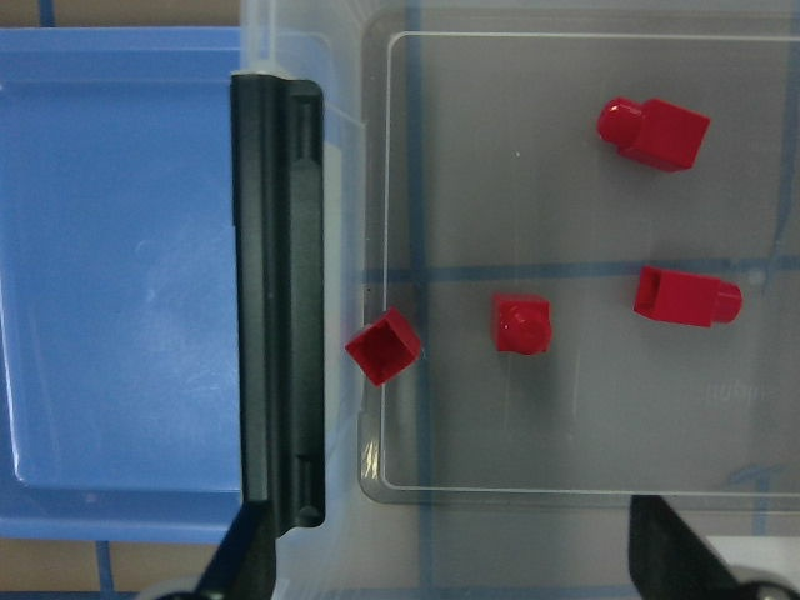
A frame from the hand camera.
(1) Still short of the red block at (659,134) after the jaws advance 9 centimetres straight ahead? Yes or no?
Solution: Yes.
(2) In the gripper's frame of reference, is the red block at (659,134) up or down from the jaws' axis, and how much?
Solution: 13.4 centimetres up.
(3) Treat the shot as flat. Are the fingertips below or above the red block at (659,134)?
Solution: Below.
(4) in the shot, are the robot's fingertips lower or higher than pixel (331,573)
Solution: Higher.
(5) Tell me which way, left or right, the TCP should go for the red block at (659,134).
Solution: Right.
